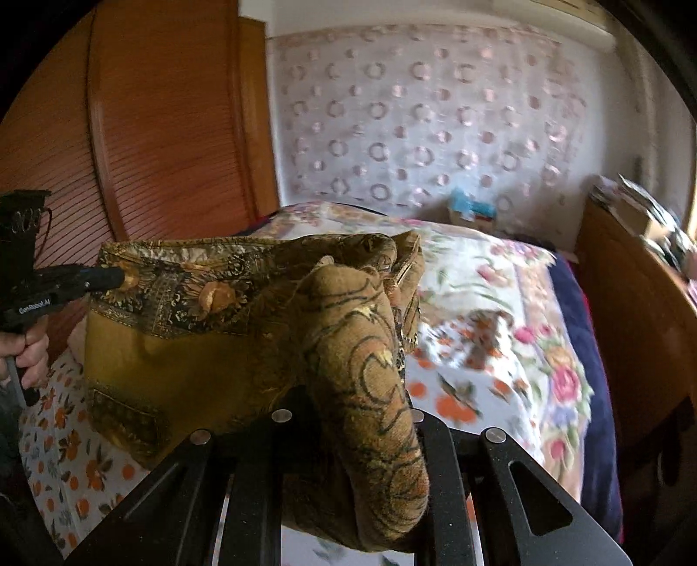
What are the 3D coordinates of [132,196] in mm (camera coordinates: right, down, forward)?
(-729, -362, 681)

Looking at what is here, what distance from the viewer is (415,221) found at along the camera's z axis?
49.57 inches

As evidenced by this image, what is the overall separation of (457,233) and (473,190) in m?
0.735

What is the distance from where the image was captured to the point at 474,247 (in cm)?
105.0

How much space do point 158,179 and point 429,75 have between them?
1.638m

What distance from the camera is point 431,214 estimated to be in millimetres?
1820

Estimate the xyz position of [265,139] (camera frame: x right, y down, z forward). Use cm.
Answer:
(-61.8, -127.0, 181.7)

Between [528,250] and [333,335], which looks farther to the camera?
[528,250]

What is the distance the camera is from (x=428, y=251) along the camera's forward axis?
1.037 meters

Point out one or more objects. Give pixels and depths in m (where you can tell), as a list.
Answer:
- wooden sideboard [631, 304]
- wooden wardrobe [144, 130]: 0.622 m
- floral quilt [522, 278]: 0.880 m

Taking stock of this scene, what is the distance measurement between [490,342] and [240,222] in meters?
1.163

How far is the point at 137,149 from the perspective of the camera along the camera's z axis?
628mm

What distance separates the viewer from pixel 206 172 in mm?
951

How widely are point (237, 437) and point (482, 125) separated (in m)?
1.915

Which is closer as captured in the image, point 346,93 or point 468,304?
point 468,304

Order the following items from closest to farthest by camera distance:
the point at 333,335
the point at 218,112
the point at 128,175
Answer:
1. the point at 333,335
2. the point at 128,175
3. the point at 218,112

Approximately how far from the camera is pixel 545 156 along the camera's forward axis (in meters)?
1.192

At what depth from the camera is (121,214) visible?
658mm
